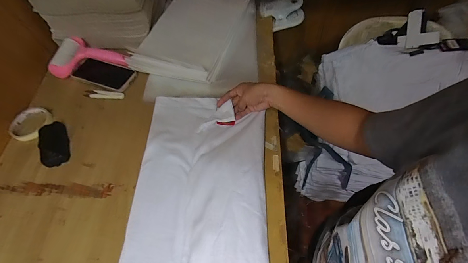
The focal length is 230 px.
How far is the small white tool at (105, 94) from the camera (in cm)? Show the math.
Opposite edges: (86, 94), (124, 96)
Real span across the line of sight ~ 9.5 cm
Apparent span = sqrt((124 - 86)**2 + (96 - 94)**2) = 38 px
Distance = focal length * real span / apparent span = 230 * 9.5 / 38 = 57.5 cm
